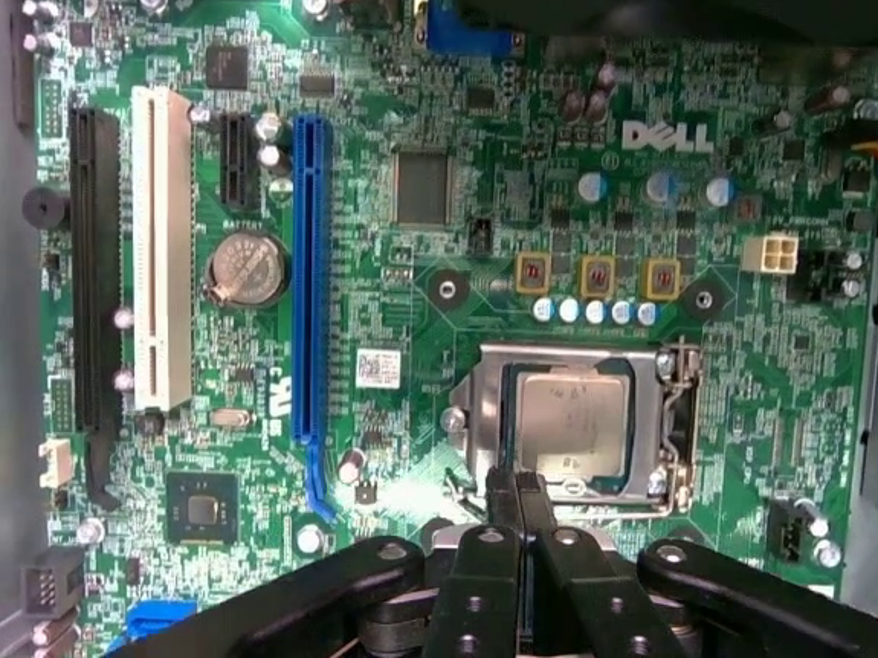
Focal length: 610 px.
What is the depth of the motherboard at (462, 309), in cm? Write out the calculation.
Actual span ~ 24.5 cm
Edges: (43, 309), (869, 309)
Span in pixels = 869 - 43 = 826 px
Depth = focal length * actual span / span in pixels = 610 * 24.5 / 826 = 18.1 cm
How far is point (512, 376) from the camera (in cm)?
17.5
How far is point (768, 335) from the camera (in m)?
0.179
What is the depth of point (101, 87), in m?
0.171
